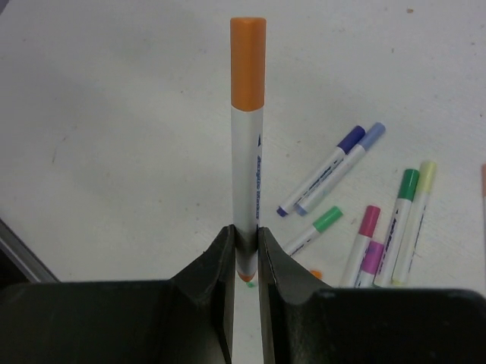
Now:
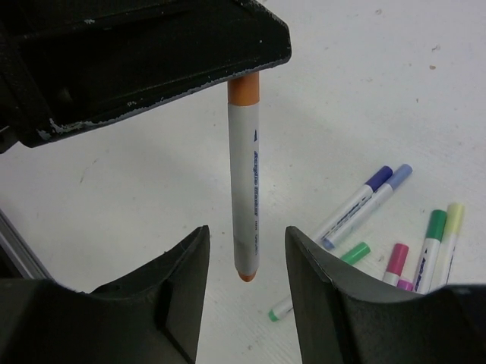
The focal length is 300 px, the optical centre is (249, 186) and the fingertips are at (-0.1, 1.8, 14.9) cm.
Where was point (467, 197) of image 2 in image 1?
[440, 154]
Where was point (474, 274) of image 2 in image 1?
[444, 231]
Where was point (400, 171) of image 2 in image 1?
[373, 130]
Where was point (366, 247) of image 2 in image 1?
[337, 211]
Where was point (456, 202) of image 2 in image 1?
[429, 159]
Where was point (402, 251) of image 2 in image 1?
[373, 213]
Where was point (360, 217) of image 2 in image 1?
[332, 180]
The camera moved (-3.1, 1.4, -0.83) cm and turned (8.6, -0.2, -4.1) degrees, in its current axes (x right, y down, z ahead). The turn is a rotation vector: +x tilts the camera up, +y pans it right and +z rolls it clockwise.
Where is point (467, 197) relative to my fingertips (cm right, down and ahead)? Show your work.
Match in image 1: (440, 154)
Lens distortion: small
With the camera's turn undone = (440, 154) rotated by (-8.6, 0.2, 4.1) degrees = (441, 213)
Disparity in x = 441 - 467 = -26 px
Pixels from centre = 441 - 249 = 192 px
Depth = (focal length · move right - pixels from centre · move ahead) / disparity = (300 · (-3.1) - 192 · (-0.83)) / (-26) = (-930 - (-159.36)) / (-26) = -770.64 / (-26) = 29.6 cm
Right of the camera ≈ 21.9 cm
Down from the camera ≈ 1.1 cm
Offset = (right, down, depth) - fingertips = (21.9, 1.1, 29.6) - (-0.1, 1.8, 14.9) = (22.0, -0.7, 14.7) cm
Would the fingertips close on that exact spot? no
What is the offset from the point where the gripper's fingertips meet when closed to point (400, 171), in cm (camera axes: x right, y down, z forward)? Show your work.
Match in image 1: (373, 130)
Lens distortion: small
With the camera's turn undone = (373, 130) rotated by (-8.6, 0.2, 4.1) degrees = (374, 184)
Disparity in x = 374 - 400 = -26 px
Pixels from centre = 374 - 249 = 125 px
Depth = (focal length · move right - pixels from centre · move ahead) / disparity = (300 · (-3.1) - 125 · (-0.83)) / (-26) = (-930 - (-103.75)) / (-26) = -826.25 / (-26) = 31.8 cm
Right of the camera ≈ 16.2 cm
Down from the camera ≈ -1.7 cm
Offset = (right, down, depth) - fingertips = (16.2, -1.7, 31.8) - (-0.1, 1.8, 14.9) = (16.3, -3.5, 16.9) cm
Would the fingertips close on that exact spot? no
